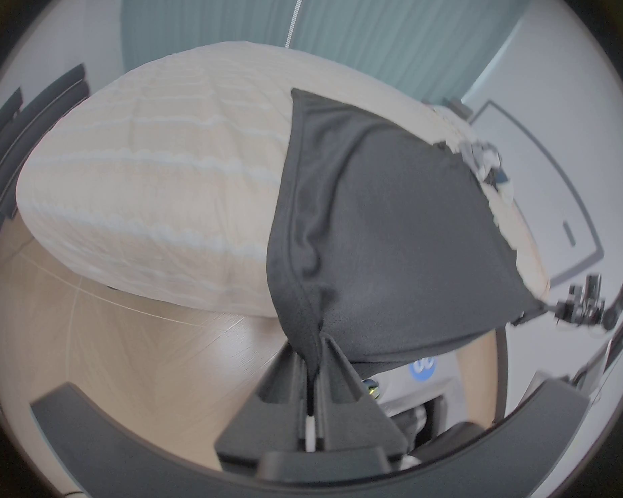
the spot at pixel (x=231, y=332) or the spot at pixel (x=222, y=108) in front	the spot at pixel (x=222, y=108)
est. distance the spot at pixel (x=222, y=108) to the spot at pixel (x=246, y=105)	1.5 in
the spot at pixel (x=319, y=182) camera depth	6.4 in
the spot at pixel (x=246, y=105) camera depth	8.0 in
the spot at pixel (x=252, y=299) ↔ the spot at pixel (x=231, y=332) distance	12.6 in
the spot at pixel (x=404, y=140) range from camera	10.9 in
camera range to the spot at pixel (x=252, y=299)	8.2 in
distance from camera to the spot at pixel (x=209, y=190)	5.1 in
